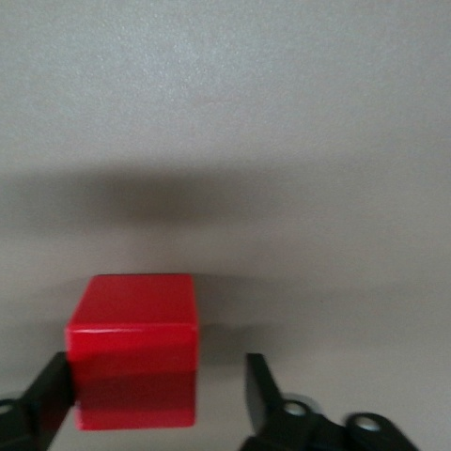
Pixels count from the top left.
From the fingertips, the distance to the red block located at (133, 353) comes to 3.3 centimetres.
